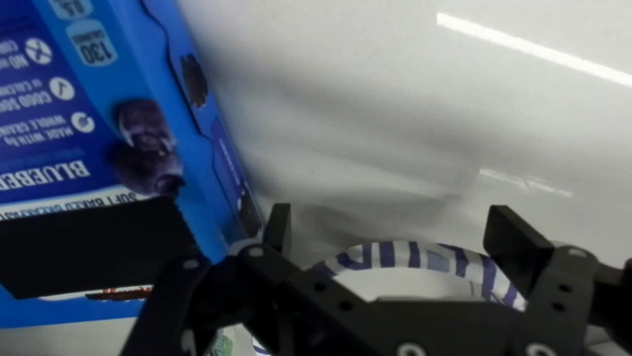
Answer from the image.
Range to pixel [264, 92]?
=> 15.3 centimeters
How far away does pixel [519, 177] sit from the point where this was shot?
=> 17.0 centimeters
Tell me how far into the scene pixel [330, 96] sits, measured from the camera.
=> 15.2 centimeters
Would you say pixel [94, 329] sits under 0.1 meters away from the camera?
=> nope
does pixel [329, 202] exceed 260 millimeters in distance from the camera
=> nope
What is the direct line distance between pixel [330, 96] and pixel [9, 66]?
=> 10.6 centimeters
